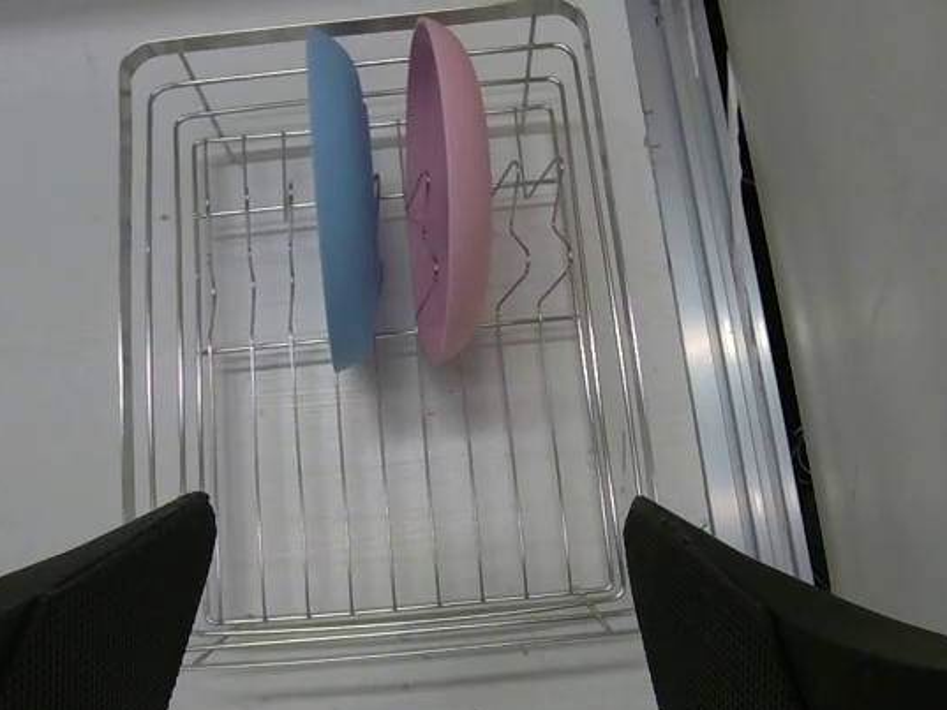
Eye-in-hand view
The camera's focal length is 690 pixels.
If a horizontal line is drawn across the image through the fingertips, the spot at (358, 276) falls above it.
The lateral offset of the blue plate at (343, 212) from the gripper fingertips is 5 cm left.
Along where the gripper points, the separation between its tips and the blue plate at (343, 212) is 22 cm.
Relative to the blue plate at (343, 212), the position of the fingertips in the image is lower.
